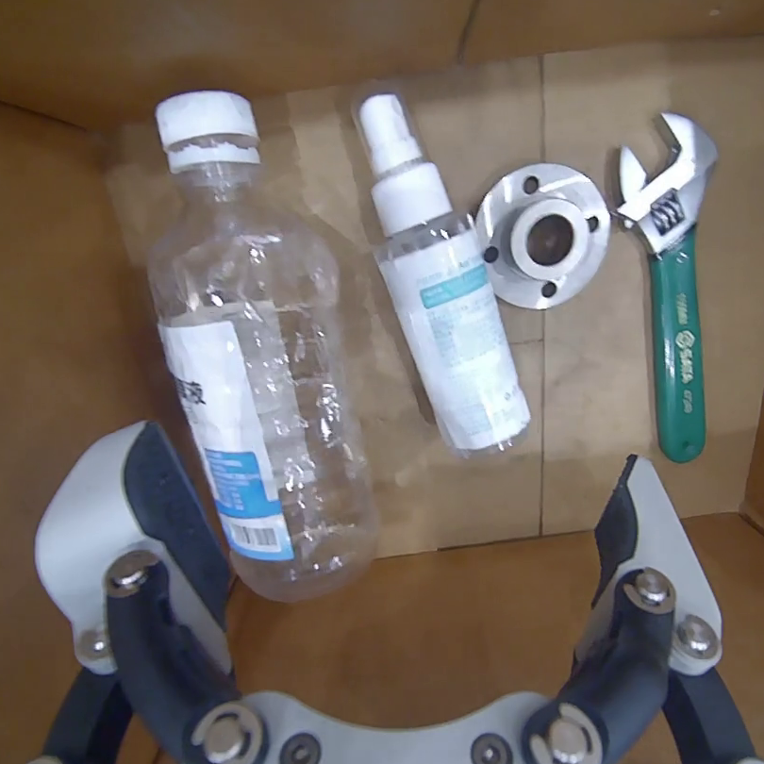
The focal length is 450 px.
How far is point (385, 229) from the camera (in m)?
0.17
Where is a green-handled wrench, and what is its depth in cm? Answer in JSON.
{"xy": [663, 206], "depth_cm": 17.9}
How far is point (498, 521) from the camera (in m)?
0.25
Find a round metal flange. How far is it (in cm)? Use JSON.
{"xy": [545, 220], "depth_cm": 17.3}
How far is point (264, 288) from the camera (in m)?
0.15
